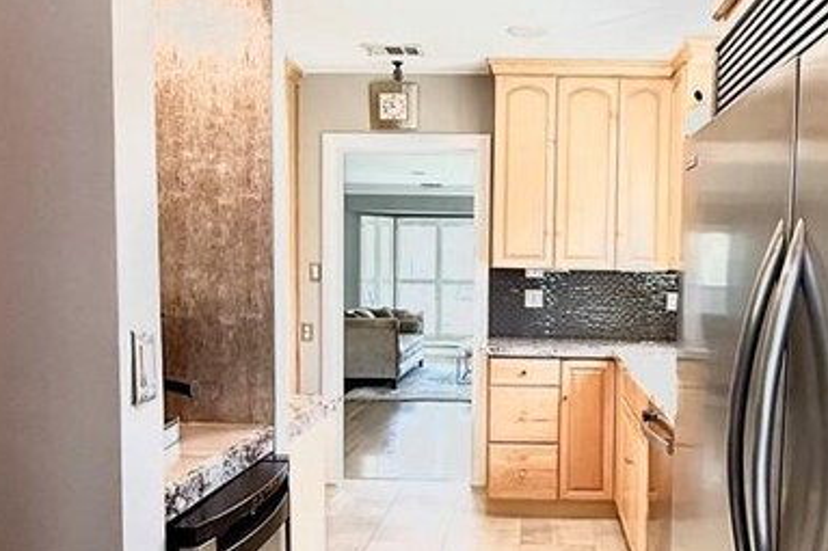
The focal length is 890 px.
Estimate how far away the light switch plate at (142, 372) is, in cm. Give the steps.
Edge pixels: (142, 331), (145, 405)
Actual size ≈ 12.2 cm
Apparent size = √((145 - 142)² + (405 - 331)²) = 74 px
Distance = focal length × actual size / apparent size = 890 × 12.2 / 74 = 146.7 cm
